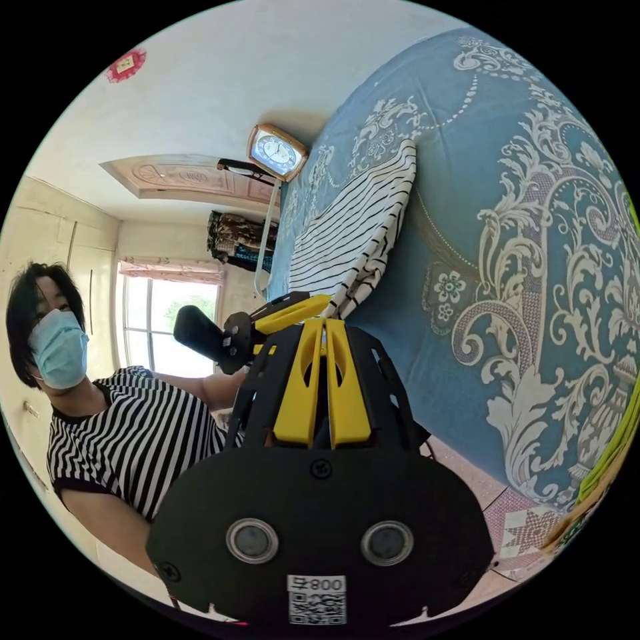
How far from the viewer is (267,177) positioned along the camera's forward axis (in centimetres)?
119.9

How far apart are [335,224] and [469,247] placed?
349 millimetres

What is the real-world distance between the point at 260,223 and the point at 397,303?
104.31 inches

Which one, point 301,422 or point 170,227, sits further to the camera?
point 170,227

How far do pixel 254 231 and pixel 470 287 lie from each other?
254.2 centimetres

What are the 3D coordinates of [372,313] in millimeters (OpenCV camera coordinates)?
(85, -18, 305)

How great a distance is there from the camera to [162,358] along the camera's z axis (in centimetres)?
299.9

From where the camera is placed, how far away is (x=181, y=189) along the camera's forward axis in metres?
1.450

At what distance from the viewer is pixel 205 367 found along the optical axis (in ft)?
11.161

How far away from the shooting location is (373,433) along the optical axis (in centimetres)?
6.0

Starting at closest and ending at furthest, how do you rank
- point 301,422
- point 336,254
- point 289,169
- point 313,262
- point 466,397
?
point 301,422 → point 466,397 → point 336,254 → point 313,262 → point 289,169

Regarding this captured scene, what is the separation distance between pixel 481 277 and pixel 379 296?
163 mm

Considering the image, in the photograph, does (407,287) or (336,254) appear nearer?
(407,287)

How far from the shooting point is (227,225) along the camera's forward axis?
2045 mm

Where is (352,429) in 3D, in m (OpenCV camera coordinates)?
(0.011, 0.038, 0.060)

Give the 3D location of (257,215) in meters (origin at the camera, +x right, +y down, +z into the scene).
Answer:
(-0.847, -1.430, 2.142)

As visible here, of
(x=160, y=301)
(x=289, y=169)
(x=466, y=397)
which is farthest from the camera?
(x=160, y=301)

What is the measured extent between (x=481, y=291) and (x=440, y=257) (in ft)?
0.235

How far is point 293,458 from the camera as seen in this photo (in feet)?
0.153

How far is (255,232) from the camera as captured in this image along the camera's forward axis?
7.129ft

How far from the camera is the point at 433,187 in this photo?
19.7 centimetres

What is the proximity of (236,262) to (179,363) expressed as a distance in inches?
97.58

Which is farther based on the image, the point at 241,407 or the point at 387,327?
the point at 387,327
